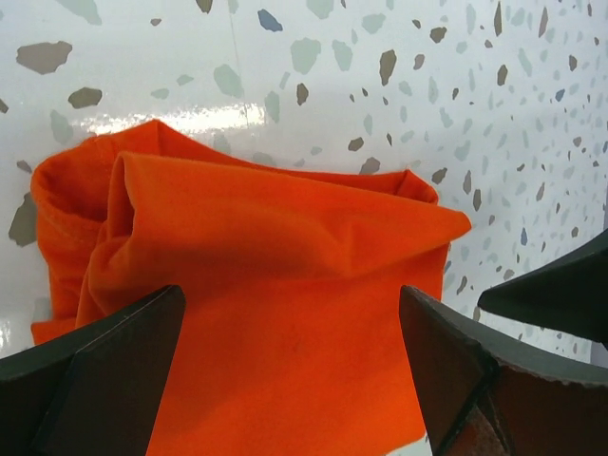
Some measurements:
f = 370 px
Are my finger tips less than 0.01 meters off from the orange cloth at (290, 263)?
no
